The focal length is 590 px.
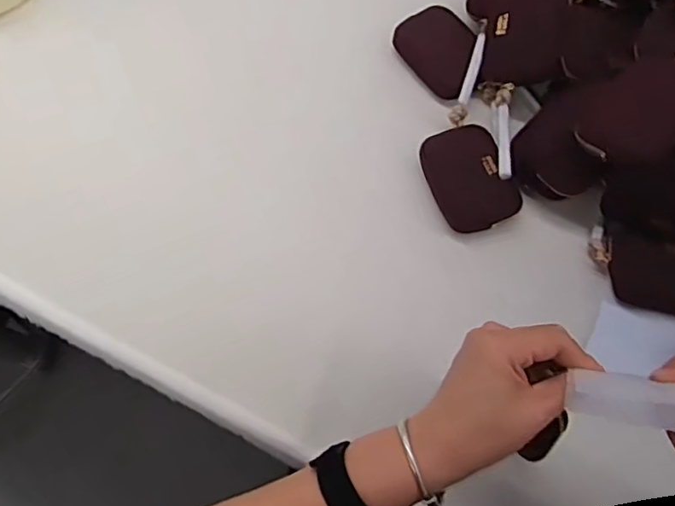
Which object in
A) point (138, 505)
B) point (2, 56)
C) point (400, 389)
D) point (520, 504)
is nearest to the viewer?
point (520, 504)

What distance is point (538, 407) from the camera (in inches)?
13.82

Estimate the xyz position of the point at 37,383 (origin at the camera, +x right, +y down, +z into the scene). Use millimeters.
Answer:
(-679, 297, 1360)

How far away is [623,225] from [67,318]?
56.6 cm

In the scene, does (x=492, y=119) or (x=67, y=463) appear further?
(x=67, y=463)

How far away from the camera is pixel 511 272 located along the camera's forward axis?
58.8 centimetres

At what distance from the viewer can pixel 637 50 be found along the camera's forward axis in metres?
0.573

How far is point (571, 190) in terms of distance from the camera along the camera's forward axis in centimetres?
57.1

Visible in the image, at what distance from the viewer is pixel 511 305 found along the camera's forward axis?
0.578m

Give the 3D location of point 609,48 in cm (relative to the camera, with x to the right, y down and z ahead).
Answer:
(28.2, -21.2, 59.9)

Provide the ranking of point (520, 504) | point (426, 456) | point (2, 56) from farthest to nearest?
point (2, 56)
point (520, 504)
point (426, 456)

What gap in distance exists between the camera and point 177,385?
0.564 meters

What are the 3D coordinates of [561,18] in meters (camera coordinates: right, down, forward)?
(0.245, -0.257, 0.636)

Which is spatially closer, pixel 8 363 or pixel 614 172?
pixel 614 172

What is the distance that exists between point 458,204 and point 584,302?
0.524 ft

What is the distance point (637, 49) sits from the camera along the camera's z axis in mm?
573

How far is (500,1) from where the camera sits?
0.677 metres

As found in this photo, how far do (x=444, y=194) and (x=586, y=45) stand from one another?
221 millimetres

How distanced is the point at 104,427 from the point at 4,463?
0.222 meters

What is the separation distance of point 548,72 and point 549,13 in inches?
2.49

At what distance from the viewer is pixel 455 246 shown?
597mm

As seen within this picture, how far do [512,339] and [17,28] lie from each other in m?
0.709

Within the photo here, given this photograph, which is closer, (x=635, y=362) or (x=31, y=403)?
(x=635, y=362)
